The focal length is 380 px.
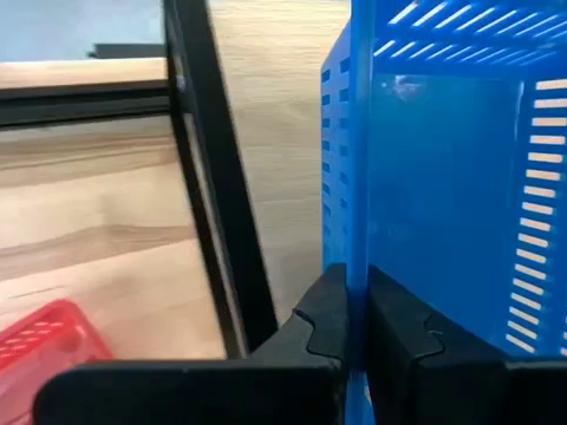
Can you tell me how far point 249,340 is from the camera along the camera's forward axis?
0.118 meters

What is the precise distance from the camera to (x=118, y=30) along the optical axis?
29.3cm

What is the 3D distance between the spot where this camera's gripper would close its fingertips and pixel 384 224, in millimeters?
64

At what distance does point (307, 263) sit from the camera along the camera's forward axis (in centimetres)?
16.0

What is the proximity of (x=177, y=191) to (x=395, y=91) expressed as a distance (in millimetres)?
187

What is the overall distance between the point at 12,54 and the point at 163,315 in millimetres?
201

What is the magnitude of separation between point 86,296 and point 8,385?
0.064 meters

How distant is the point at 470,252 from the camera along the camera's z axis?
174mm

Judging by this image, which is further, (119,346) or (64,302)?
(119,346)

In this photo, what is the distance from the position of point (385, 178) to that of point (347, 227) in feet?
0.276

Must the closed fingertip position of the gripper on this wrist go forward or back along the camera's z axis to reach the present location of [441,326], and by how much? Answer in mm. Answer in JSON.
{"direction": "back", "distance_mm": 42}

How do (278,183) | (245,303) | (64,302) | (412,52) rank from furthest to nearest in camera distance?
(64,302), (278,183), (412,52), (245,303)

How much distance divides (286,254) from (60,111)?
0.656 feet

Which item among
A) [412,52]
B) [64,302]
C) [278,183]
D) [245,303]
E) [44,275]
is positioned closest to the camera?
[245,303]

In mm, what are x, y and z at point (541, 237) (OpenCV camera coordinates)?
(119, 12, 164)

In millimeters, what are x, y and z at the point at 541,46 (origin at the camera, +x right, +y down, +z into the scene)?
(97, -63, 134)

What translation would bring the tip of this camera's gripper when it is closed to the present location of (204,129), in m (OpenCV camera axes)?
(-0.046, -0.046, 0.016)

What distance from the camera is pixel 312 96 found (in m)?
0.169

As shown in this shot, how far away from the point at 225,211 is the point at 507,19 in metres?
0.109

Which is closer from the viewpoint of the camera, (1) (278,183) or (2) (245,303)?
(2) (245,303)

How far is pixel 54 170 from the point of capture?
270 mm

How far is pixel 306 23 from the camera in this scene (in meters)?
0.175

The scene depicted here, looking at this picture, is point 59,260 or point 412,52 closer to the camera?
point 412,52

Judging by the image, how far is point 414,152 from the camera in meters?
0.163

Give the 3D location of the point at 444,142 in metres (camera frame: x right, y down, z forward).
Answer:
(0.072, -0.031, 0.164)

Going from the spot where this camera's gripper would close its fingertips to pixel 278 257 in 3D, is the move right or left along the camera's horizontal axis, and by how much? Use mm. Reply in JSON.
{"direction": "left", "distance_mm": 23}

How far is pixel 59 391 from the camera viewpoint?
0.121 feet
